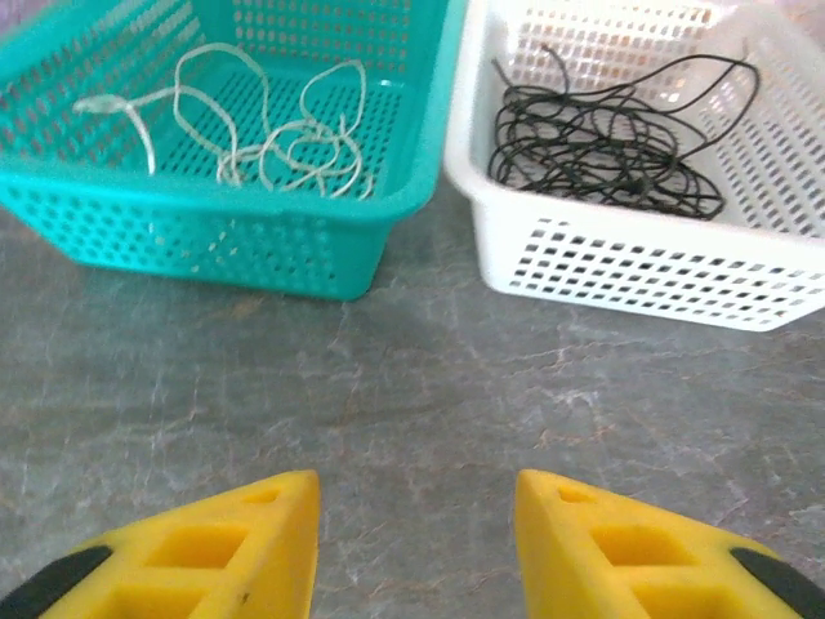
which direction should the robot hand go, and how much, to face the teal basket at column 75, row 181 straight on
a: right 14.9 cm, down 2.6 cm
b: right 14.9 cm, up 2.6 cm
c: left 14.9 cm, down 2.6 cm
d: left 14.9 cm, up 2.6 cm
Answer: d
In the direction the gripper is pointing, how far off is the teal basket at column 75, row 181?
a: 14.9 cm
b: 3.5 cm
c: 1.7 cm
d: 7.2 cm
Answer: a
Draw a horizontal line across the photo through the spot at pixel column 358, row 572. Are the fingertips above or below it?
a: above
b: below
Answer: a
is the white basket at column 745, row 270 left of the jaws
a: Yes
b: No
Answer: b
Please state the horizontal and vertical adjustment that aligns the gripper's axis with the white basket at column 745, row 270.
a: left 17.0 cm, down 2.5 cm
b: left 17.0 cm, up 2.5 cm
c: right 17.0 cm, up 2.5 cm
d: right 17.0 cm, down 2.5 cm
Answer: d
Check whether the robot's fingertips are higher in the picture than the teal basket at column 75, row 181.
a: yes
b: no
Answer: b
